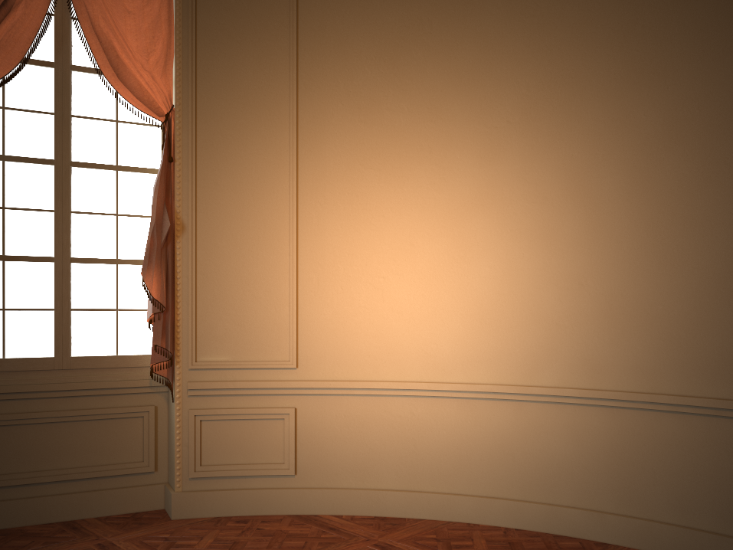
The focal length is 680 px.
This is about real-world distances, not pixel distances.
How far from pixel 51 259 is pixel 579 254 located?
3.30 meters

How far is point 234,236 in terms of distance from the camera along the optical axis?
14.9 feet

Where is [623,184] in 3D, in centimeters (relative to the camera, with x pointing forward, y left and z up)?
(390, -148, 52)

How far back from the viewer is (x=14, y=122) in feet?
14.5

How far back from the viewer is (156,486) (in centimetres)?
459

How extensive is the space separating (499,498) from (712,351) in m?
1.56

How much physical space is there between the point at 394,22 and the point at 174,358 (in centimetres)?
264

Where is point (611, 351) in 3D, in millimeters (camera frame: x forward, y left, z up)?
(3885, -1430, -448)

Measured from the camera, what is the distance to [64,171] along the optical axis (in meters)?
4.49

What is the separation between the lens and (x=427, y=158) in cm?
446

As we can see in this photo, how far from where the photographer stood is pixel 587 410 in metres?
3.94

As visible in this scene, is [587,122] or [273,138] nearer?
[587,122]

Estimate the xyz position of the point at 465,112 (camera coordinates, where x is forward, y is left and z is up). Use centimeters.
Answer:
(440, -64, 104)

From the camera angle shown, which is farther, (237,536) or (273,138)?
(273,138)

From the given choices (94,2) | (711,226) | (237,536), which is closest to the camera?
(711,226)

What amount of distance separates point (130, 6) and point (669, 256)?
367cm

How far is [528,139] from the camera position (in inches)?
166

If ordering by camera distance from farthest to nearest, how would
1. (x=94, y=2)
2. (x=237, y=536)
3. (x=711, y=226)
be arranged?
(x=94, y=2), (x=237, y=536), (x=711, y=226)

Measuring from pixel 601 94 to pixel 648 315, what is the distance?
132cm

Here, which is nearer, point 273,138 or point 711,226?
point 711,226

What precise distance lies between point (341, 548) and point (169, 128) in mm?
2843

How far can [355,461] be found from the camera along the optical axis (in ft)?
14.6

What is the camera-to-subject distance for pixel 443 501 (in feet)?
14.0
